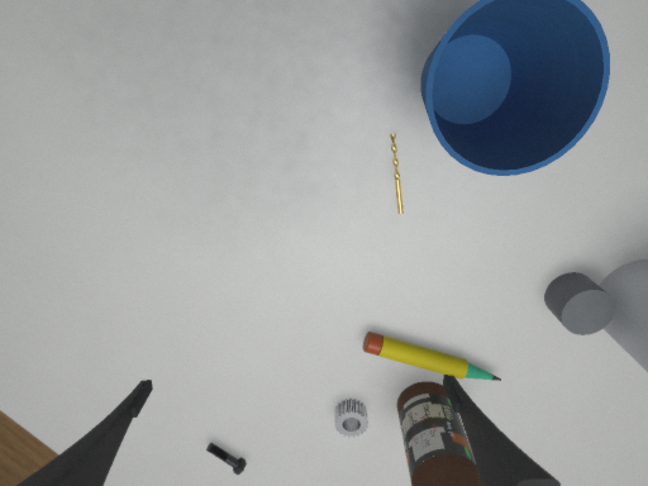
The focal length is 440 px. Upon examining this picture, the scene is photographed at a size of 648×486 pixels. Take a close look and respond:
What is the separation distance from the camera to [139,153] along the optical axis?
308mm

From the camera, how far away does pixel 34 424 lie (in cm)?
40.2

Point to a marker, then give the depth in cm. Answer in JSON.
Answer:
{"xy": [423, 357], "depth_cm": 35.0}

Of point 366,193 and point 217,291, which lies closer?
point 366,193

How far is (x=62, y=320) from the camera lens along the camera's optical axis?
0.360 metres

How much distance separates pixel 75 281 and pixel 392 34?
0.968 feet

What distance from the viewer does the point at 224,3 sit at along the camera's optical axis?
27.2cm

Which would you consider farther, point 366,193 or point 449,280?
point 449,280

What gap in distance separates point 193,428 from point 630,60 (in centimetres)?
43.9

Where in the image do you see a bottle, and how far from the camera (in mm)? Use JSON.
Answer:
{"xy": [434, 438], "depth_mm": 321}

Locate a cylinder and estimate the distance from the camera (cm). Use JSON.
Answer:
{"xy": [579, 304], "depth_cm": 31.5}

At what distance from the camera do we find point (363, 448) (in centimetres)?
40.7

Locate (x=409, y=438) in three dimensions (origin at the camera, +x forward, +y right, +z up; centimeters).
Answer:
(33.7, 6.5, -14.9)

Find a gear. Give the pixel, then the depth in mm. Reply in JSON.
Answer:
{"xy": [351, 424], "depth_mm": 386}

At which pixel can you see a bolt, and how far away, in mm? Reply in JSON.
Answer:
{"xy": [228, 458], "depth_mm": 402}

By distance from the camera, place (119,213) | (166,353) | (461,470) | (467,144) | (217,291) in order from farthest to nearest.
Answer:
(166,353), (217,291), (119,213), (461,470), (467,144)

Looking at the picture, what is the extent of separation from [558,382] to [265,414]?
254mm

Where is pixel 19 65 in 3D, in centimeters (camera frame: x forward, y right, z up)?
(28.8, -19.8, 11.5)

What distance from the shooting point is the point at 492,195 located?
0.315 metres

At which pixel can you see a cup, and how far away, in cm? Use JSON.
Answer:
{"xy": [517, 82], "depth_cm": 27.6}

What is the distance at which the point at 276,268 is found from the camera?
34.0 cm

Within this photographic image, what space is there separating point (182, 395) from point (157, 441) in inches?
2.39

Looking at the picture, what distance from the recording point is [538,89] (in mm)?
255
